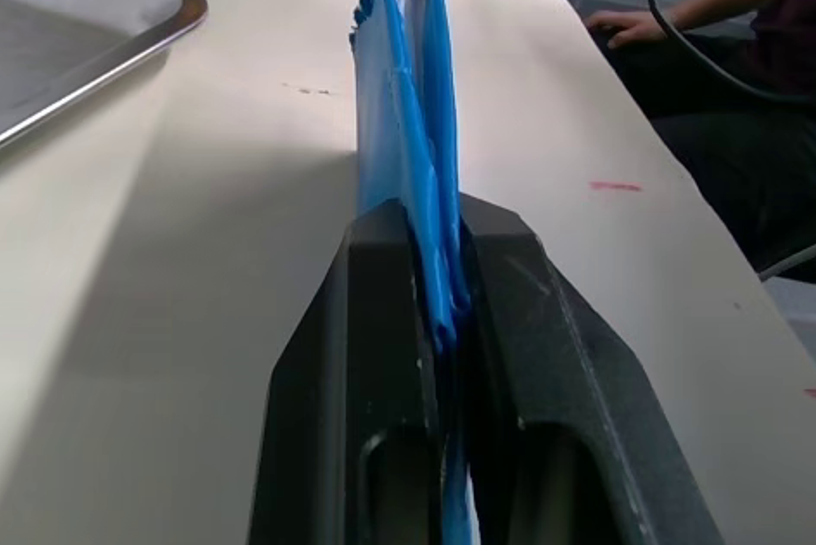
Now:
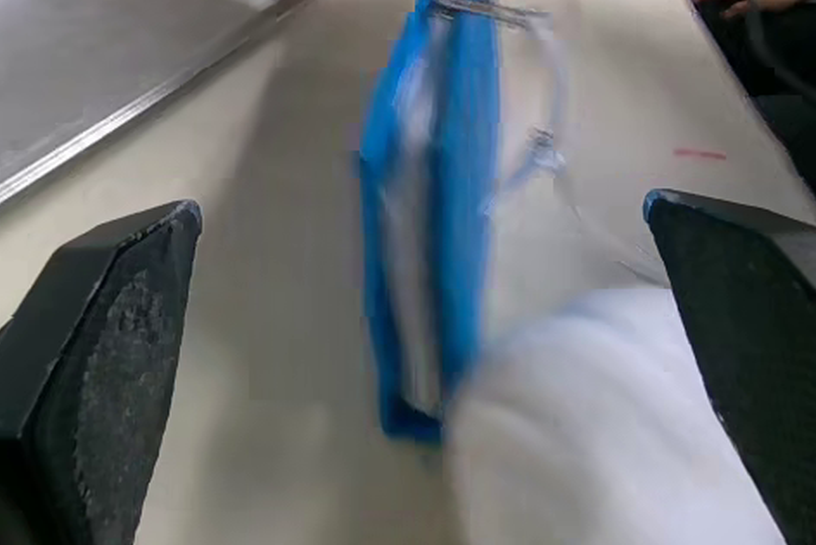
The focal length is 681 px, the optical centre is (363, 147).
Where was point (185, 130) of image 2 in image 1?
[40, 178]
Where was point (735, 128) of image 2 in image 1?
[647, 156]
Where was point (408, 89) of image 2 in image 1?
moved
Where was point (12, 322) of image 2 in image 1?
on the gripper
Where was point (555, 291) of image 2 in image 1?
hidden
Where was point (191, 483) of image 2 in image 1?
out of view
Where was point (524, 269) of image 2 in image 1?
hidden
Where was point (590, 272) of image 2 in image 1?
hidden
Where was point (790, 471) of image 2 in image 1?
on the gripper
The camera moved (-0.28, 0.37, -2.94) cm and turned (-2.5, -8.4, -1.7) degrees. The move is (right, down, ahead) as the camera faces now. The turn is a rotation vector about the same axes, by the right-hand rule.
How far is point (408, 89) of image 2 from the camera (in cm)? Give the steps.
In image 1: it moved, so can't triangulate
Depth ≈ 12.9 cm
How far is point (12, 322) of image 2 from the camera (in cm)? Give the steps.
In image 1: it moves with the camera, so can't triangulate
Depth ≈ 6.4 cm
